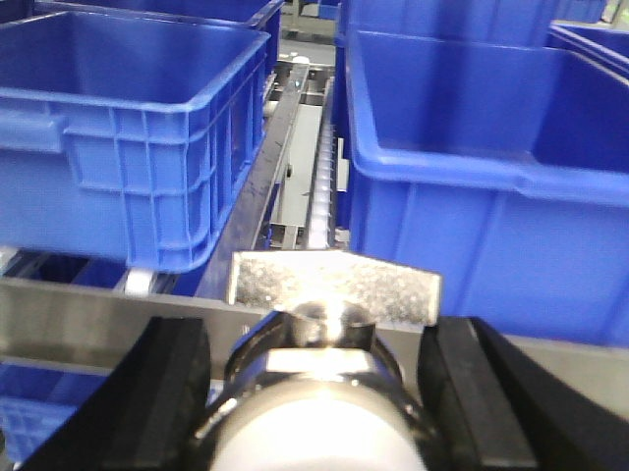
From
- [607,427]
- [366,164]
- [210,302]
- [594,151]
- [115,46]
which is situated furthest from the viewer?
[115,46]

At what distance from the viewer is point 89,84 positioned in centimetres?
76.4

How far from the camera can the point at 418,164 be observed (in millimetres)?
344

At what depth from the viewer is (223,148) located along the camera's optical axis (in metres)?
0.507

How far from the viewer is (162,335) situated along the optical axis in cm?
10.5

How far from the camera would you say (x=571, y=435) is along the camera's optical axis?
0.230 ft

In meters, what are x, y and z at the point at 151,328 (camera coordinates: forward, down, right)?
(0.108, 0.024, -0.035)

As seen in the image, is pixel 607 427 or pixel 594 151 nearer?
pixel 607 427

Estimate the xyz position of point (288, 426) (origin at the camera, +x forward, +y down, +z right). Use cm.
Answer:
(8.0, 3.4, -0.4)

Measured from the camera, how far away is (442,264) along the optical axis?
1.316ft

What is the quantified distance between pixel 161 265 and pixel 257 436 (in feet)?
1.335

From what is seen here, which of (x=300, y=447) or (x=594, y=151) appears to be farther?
(x=594, y=151)

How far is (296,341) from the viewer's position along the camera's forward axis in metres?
0.109

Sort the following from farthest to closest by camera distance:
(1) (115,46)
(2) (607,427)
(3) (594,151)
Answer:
1. (1) (115,46)
2. (3) (594,151)
3. (2) (607,427)

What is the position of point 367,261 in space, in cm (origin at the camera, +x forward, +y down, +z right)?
(11.7, 1.0, 1.3)

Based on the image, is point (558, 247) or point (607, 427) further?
point (558, 247)

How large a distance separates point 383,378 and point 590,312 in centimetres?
39.8

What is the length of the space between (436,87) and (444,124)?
6.3cm

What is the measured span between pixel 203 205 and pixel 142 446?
1.341 ft

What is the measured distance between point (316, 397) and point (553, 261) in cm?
36.4

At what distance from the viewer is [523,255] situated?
39.3 centimetres

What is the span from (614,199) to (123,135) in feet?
1.210

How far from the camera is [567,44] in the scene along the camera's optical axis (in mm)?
717
